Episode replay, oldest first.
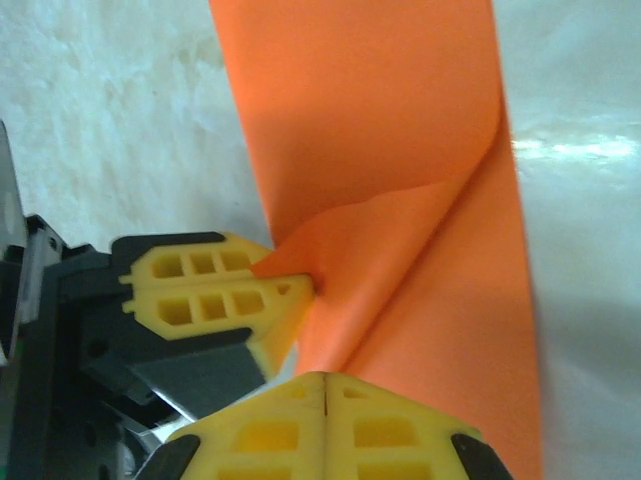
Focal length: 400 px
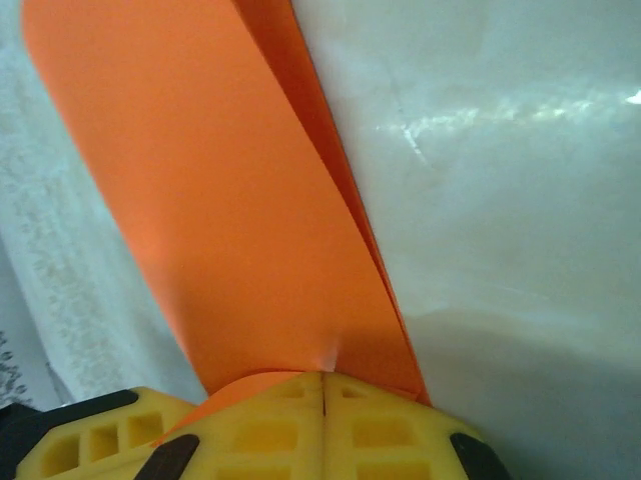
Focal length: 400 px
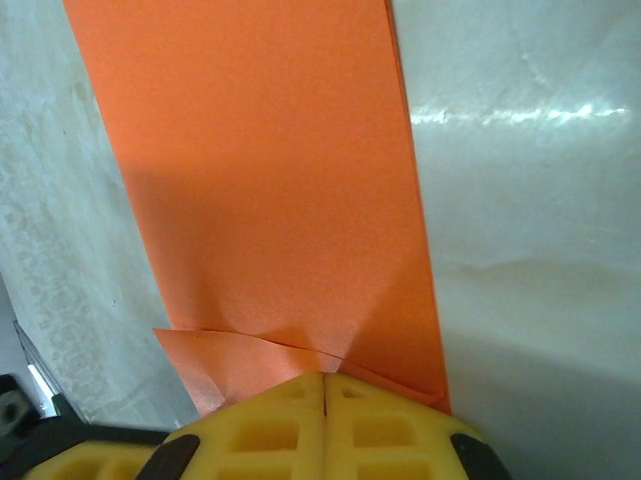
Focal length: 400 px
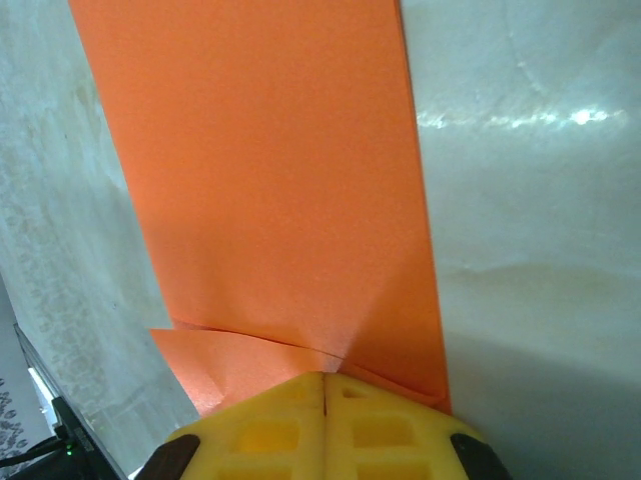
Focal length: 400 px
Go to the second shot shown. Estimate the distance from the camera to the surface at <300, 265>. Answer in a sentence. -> Along the camera's viewing axis, the surface at <300, 265> is 0.081m out.
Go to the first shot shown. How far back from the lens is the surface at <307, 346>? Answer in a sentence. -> By my estimate, the surface at <307, 346> is 0.159m from the camera.
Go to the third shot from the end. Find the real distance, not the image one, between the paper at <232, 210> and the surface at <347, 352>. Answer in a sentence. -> A string stretched from the paper at <232, 210> to the surface at <347, 352> would measure 0.039m.
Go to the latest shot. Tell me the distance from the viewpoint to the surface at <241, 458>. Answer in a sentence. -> From where the picture was taken, the surface at <241, 458> is about 0.058m away.
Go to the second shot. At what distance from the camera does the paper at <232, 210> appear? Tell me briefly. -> Measured from the camera, the paper at <232, 210> is 0.087m away.
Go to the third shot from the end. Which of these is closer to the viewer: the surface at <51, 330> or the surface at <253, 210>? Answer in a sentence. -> Of the surface at <51, 330> and the surface at <253, 210>, the shallower in depth is the surface at <253, 210>.
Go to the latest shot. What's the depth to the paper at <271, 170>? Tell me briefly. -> The camera is separated from the paper at <271, 170> by 0.085m.
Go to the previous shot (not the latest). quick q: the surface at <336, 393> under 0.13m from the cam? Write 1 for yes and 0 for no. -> 1
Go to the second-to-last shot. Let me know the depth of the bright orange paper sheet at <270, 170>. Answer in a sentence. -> From where the picture was taken, the bright orange paper sheet at <270, 170> is about 0.085m away.
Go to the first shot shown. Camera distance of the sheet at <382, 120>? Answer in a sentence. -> The z-distance from the camera to the sheet at <382, 120> is 0.122m.
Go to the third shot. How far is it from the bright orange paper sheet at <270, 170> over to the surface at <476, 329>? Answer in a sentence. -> The bright orange paper sheet at <270, 170> and the surface at <476, 329> are 0.052m apart.
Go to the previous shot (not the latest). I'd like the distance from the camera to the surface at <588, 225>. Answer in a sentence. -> The range from the camera to the surface at <588, 225> is 0.048m.
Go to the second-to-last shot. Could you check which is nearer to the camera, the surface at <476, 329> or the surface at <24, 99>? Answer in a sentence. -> Depth-wise, of the surface at <476, 329> and the surface at <24, 99>, the nearer is the surface at <476, 329>.
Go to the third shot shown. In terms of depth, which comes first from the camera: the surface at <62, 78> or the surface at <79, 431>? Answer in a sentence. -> Depth-wise, of the surface at <62, 78> and the surface at <79, 431>, the nearer is the surface at <79, 431>.
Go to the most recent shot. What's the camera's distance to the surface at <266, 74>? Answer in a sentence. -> The picture puts the surface at <266, 74> at a depth of 0.078m.
